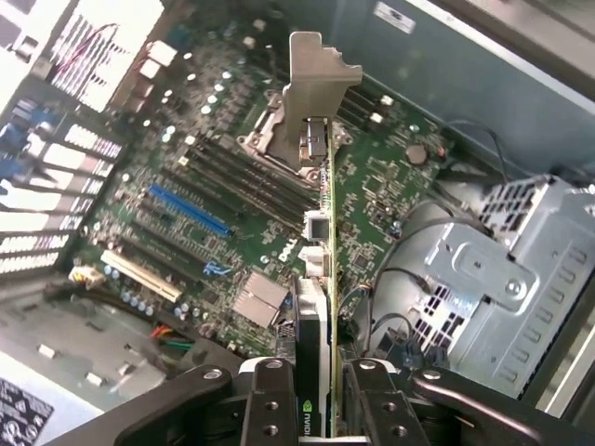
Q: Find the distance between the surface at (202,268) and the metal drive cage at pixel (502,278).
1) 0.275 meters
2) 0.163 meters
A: 1
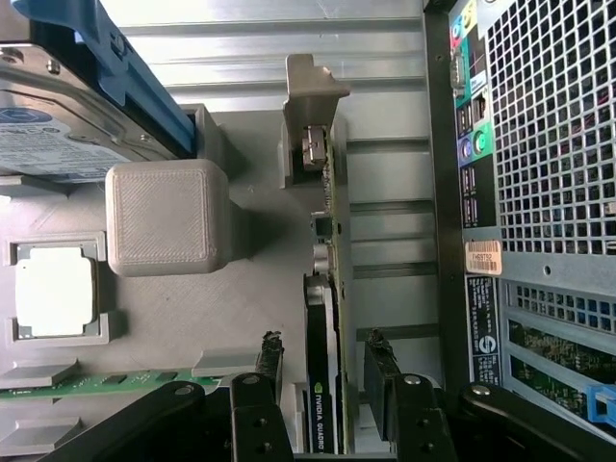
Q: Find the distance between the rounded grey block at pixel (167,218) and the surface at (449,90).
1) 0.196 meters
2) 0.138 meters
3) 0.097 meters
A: 1
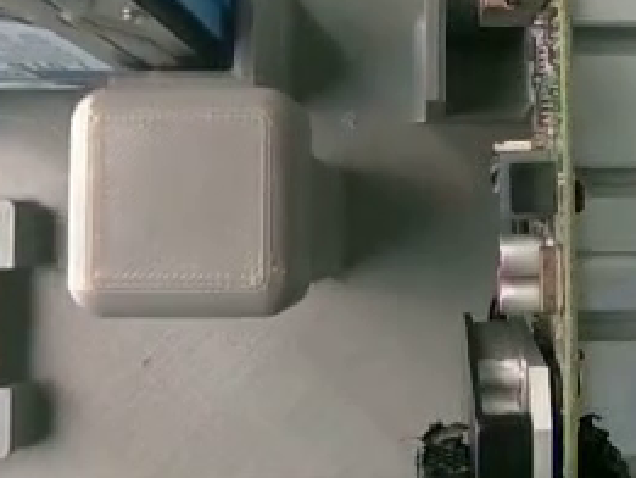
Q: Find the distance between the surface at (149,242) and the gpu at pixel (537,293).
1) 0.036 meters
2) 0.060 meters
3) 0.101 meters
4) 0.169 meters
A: 2
